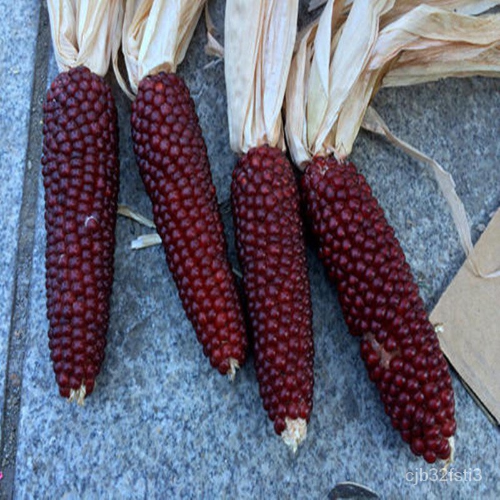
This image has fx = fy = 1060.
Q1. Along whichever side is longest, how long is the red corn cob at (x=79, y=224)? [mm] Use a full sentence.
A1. The span of the red corn cob at (x=79, y=224) along its longest direction is 165mm.

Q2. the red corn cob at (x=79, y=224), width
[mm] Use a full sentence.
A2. The real width of the red corn cob at (x=79, y=224) is roughly 33mm.

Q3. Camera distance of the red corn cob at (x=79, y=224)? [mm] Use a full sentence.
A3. Looking through the camera, the red corn cob at (x=79, y=224) is about 524mm away.

